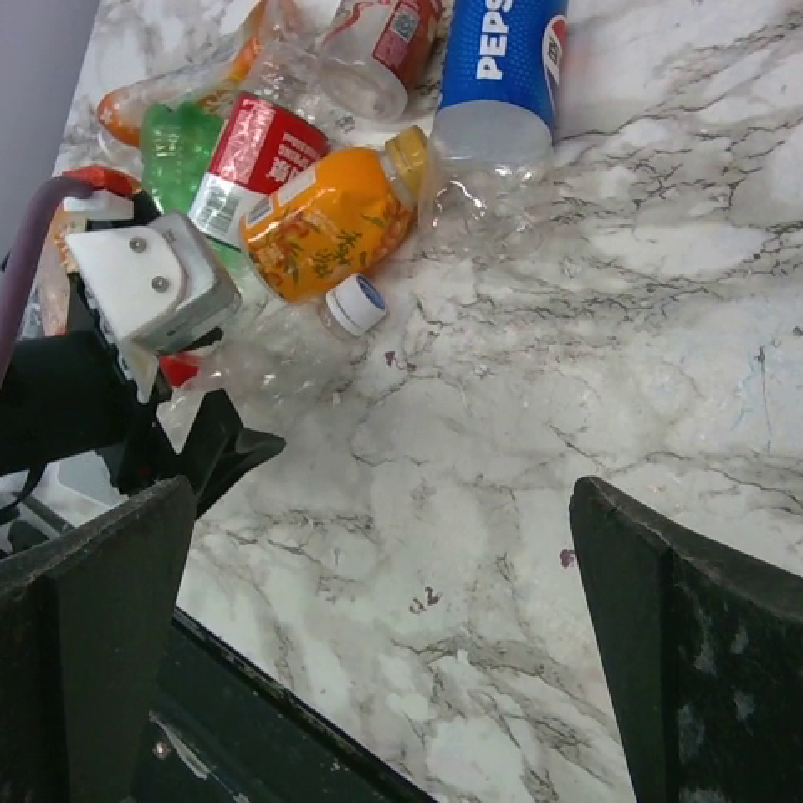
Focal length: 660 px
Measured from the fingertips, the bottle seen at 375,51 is 29.5 centimetres away.
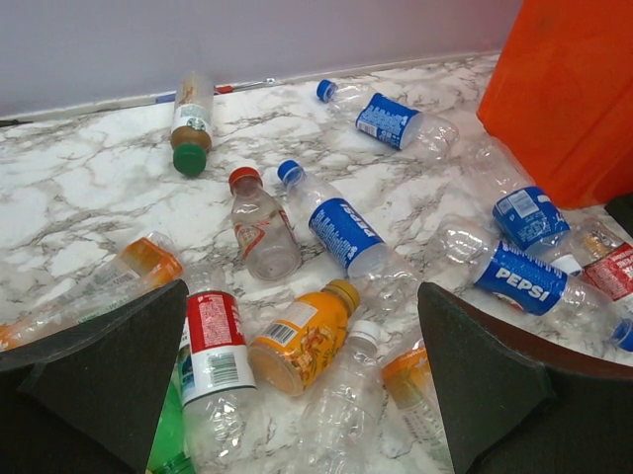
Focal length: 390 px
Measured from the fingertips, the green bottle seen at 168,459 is 24.1 centimetres away.
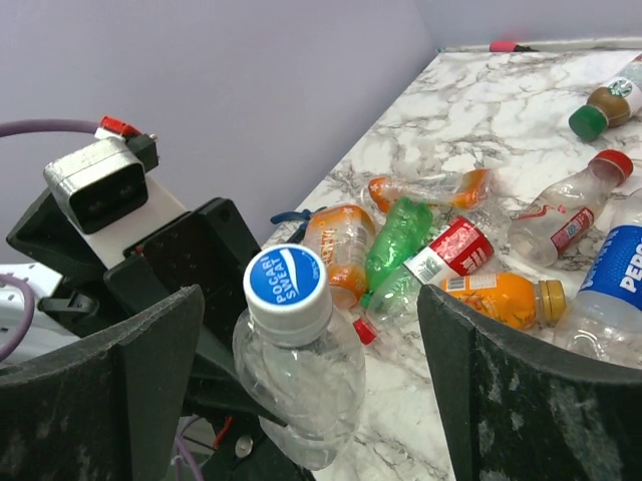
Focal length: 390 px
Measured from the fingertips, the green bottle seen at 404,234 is 38.8 centimetres away.
